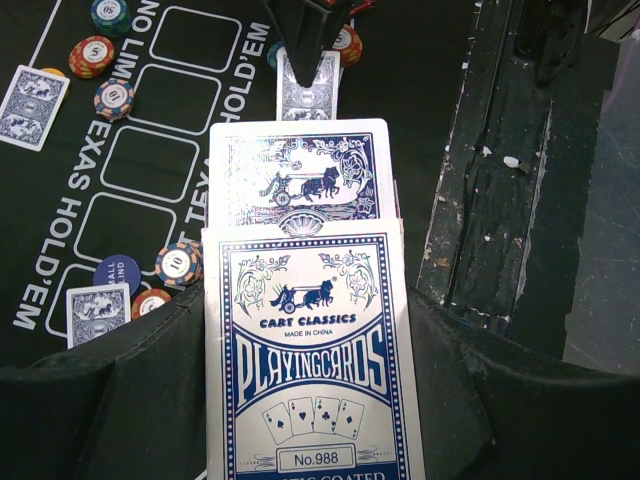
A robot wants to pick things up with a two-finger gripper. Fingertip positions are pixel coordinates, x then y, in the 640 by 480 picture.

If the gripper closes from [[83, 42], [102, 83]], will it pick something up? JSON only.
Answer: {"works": true}

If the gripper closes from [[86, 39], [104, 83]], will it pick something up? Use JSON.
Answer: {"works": true}

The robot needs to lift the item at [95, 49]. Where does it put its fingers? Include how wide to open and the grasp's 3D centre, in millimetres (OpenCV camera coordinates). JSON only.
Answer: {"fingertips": [[65, 61], [124, 54]], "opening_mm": 66, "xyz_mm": [-245, -209, 437]}

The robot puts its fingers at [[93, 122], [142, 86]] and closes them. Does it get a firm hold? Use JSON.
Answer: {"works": true}

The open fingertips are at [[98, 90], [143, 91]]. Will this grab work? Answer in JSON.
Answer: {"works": true}

